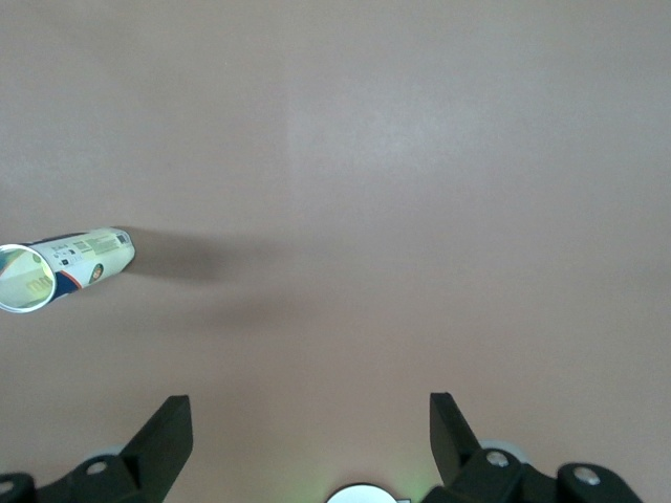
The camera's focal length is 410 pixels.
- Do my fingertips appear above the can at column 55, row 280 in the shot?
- no
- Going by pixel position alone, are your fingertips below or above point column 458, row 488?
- above
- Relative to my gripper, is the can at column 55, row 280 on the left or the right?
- left
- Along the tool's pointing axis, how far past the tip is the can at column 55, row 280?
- 0.281 m
